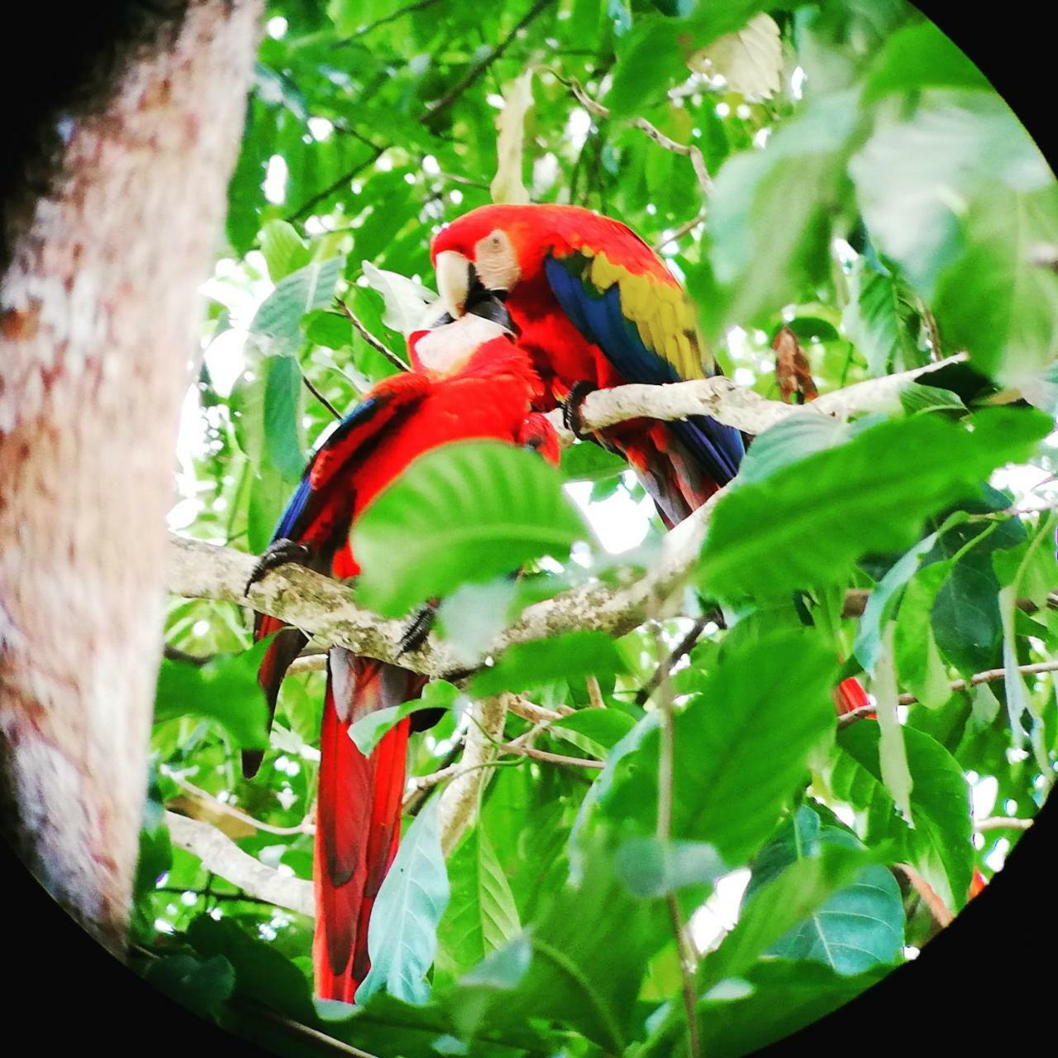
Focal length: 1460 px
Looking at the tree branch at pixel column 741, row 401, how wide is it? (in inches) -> A gripper closing on the tree branch at pixel column 741, row 401 needs an opening of about 2 in.
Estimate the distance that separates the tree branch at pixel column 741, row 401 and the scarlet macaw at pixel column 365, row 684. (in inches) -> Measured in 3D, the distance from the tree branch at pixel column 741, row 401 to the scarlet macaw at pixel column 365, row 684 is 19 in.
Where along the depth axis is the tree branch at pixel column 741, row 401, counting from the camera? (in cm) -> Measured from the camera, the tree branch at pixel column 741, row 401 is 143 cm away.
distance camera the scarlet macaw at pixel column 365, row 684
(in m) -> The camera is separated from the scarlet macaw at pixel column 365, row 684 by 1.50 m.
